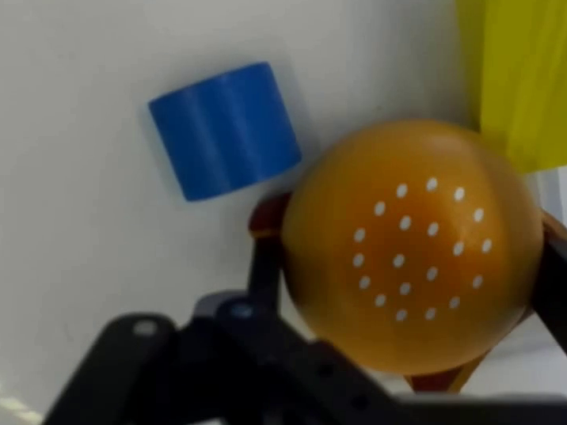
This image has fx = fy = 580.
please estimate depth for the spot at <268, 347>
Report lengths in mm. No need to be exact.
105
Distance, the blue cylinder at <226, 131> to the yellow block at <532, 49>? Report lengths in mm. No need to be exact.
78
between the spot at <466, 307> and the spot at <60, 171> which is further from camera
spot at <60, 171>
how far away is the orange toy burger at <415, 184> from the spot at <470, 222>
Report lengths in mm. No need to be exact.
16
